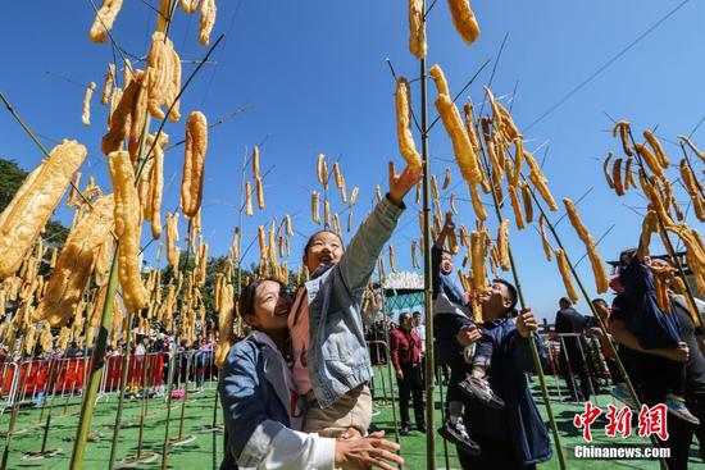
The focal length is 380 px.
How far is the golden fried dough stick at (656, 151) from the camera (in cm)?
342.6
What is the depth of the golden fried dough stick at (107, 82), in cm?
273.1
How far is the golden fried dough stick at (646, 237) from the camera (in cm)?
293.2
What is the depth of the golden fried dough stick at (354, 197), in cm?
585.2
